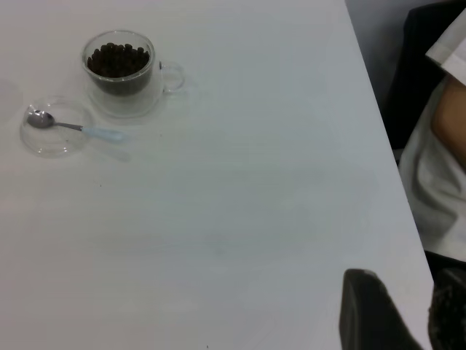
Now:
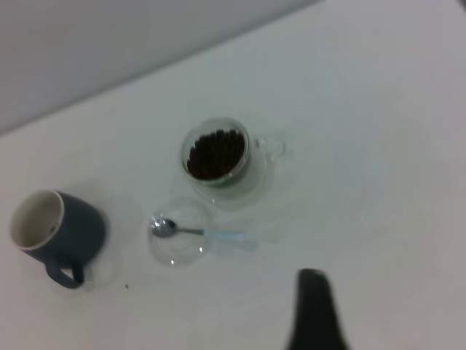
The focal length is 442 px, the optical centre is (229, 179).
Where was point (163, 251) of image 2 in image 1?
[32, 140]
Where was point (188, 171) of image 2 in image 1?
[87, 65]
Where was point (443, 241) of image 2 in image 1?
[287, 192]
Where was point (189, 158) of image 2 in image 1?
[91, 57]
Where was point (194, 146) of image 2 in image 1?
[99, 49]
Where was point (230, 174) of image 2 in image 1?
[127, 78]
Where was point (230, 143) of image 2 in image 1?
[135, 58]
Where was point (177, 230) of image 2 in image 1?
[54, 123]
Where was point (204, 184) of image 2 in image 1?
[99, 79]
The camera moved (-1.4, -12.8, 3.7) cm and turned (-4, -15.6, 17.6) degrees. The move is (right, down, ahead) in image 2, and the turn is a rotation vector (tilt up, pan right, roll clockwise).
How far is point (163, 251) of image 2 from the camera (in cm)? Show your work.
Match in image 1: (32, 140)
Lens distortion: small
Corrected for the turn = (32, 140) rotated by (4, 15.6, -17.6) degrees = (155, 153)
Parallax in y = 153 − 251 = -98 px
Pixels from centre = 153 − 179 = -26 px
Depth = (focal length × move down − pixels from centre × move ahead) ÷ parallax = (442 × (-12.8) − (-26) × 3.7) ÷ (-98) = (-5657.6 − (-96.2)) ÷ (-98) = -5561.4 ÷ (-98) = 56.7 cm
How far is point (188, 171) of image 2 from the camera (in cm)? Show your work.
Match in image 1: (87, 65)
Lens distortion: small
Corrected for the turn = (87, 65) rotated by (4, 15.6, -17.6) degrees = (178, 68)
Parallax in y = 68 − 171 = -103 px
Pixels from centre = 68 − 179 = -111 px
Depth = (focal length × move down − pixels from centre × move ahead) ÷ parallax = (442 × (-12.8) − (-111) × 3.7) ÷ (-103) = (-5657.6 − (-410.7)) ÷ (-103) = -5246.9 ÷ (-103) = 50.9 cm
